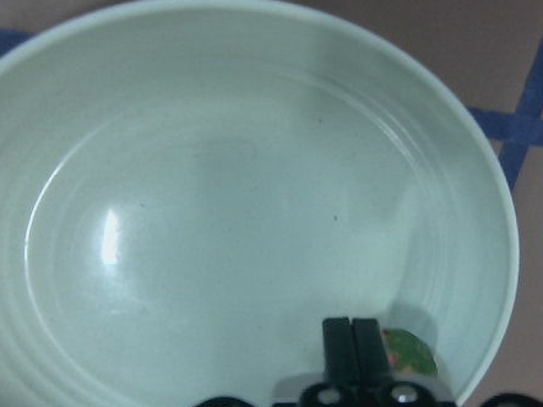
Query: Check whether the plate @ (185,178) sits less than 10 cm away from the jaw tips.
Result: yes
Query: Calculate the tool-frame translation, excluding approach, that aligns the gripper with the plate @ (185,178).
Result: left: 5.3 cm / up: 4.4 cm
